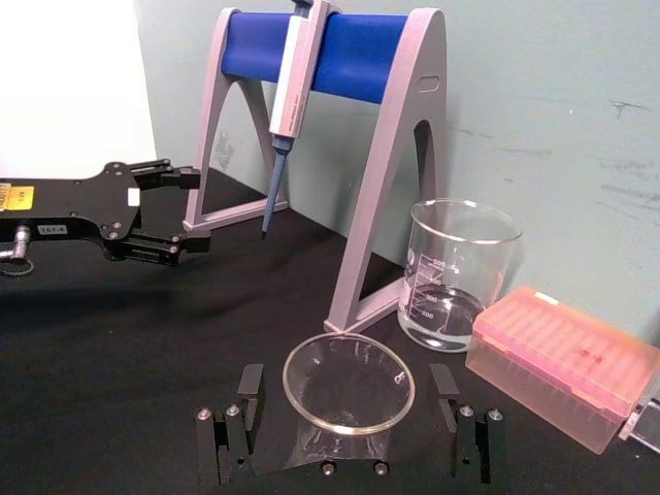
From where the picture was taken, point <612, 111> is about 30.4 centimetres away.
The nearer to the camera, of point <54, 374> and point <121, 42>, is point <54, 374>.
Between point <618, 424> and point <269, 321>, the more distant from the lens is point <269, 321>.
